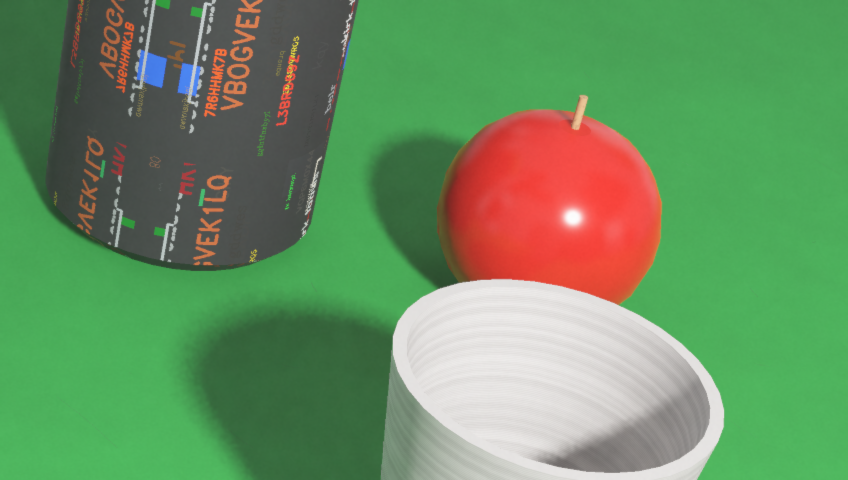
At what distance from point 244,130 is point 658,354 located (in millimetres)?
158

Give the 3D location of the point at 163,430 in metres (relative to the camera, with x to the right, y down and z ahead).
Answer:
(-0.067, 0.049, 0.490)

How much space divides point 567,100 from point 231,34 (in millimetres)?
228

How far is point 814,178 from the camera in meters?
0.70

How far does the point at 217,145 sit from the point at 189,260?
0.04 metres

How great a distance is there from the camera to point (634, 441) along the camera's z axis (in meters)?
0.43

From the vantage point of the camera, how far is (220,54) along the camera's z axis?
0.52m

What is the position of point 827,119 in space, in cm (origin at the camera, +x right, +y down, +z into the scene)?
(15.9, -4.8, 75.1)

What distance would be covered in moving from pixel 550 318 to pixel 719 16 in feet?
1.36

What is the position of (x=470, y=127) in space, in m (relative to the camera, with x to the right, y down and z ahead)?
(0.017, -0.040, 0.677)

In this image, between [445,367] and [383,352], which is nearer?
[445,367]

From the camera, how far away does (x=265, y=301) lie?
55.2 cm

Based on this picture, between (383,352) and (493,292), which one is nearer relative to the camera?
(493,292)

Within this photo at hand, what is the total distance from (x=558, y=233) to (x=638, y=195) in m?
0.03

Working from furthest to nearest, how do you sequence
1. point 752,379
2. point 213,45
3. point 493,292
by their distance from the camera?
point 752,379 → point 213,45 → point 493,292

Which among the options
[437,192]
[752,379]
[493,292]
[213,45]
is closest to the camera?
[493,292]

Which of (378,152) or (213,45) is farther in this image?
(378,152)

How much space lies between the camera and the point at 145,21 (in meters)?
0.51

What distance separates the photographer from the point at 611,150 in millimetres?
548

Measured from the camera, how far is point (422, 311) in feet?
1.35

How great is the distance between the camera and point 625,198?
54.1 cm

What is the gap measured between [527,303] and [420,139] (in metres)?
0.24

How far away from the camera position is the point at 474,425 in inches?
17.34
